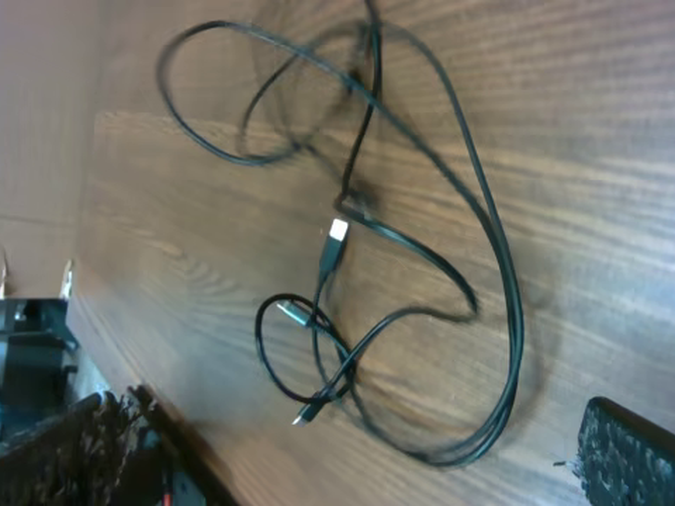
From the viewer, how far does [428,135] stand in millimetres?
314

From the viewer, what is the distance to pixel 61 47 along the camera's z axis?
0.847 m

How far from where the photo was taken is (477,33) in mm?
290

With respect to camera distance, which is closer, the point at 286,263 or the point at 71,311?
the point at 286,263

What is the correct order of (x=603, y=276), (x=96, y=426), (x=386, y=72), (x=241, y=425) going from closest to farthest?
(x=96, y=426)
(x=603, y=276)
(x=386, y=72)
(x=241, y=425)

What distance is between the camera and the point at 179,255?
22.83 inches

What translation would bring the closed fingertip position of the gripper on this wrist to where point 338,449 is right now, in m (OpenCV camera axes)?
(-0.004, 0.119, 0.263)

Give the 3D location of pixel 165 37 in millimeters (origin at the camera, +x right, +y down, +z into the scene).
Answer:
(-248, -312, 666)

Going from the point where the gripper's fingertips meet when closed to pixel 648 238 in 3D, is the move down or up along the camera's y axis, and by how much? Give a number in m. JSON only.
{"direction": "up", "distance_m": 0.042}

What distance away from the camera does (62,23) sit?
841 millimetres

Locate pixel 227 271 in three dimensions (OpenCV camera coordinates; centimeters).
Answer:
(-11.7, 2.0, 49.5)

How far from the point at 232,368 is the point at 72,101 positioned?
686 millimetres

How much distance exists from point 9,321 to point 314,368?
3.546 metres

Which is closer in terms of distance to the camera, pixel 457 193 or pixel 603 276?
pixel 603 276

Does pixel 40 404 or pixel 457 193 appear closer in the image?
pixel 457 193

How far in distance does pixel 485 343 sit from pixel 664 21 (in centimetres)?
19.2

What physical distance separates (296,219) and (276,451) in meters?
0.210

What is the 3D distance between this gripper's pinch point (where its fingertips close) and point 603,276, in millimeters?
188

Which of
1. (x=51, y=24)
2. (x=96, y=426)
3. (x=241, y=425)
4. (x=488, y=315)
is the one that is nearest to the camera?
(x=96, y=426)

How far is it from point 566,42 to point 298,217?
24.7 cm

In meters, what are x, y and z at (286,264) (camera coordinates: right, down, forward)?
(-0.046, 0.011, 0.422)

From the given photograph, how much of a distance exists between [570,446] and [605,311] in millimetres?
74

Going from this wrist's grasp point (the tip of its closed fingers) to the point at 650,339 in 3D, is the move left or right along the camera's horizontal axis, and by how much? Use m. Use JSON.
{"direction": "right", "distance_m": 0.146}

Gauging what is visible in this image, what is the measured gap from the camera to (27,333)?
319.6cm

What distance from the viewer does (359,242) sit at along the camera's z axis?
35.5cm

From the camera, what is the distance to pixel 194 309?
1.780 feet

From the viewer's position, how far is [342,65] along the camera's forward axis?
1.256 ft
